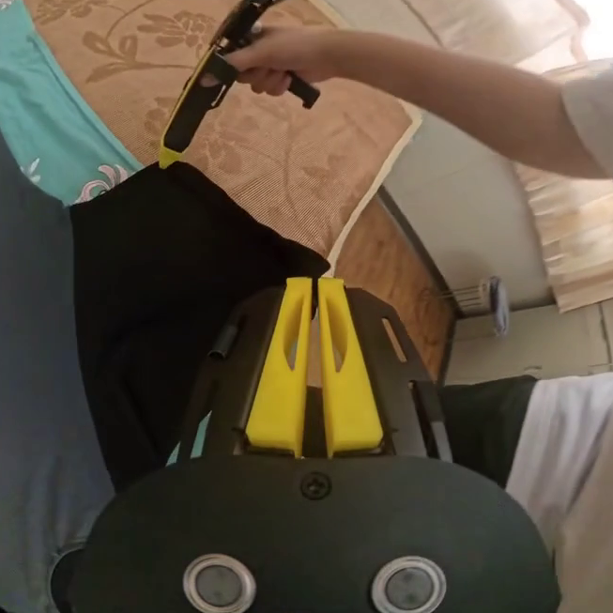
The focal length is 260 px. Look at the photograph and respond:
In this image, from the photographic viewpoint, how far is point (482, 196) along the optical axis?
61.86 inches

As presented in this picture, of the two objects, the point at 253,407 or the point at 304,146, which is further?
the point at 304,146

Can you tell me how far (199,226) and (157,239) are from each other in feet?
0.209

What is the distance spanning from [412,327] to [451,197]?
1067 mm

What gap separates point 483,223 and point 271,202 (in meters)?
2.004

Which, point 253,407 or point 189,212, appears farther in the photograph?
point 189,212

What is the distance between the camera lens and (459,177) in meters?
1.566

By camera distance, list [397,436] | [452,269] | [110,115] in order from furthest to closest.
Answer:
[452,269] > [110,115] > [397,436]

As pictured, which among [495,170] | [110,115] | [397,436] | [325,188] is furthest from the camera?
[495,170]

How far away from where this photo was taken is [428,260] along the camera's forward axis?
227.0 cm

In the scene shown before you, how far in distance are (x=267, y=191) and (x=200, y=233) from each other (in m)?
0.167

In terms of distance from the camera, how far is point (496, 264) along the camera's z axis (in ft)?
6.391

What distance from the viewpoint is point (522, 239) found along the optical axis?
5.377 feet

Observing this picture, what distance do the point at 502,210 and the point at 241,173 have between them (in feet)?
6.606

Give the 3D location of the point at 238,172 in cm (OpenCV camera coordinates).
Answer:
(-12.4, -23.7, 42.6)

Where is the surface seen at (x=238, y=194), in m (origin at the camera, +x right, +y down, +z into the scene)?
(-0.116, -0.187, 0.413)

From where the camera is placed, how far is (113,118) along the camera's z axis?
0.296 metres

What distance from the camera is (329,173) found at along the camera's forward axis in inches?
22.08

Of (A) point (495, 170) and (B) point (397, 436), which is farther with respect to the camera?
(A) point (495, 170)

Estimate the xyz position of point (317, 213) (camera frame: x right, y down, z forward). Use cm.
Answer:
(2.2, -18.4, 50.3)

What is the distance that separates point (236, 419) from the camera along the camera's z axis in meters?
0.068

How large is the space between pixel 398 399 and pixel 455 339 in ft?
9.191

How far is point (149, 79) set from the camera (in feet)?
1.095
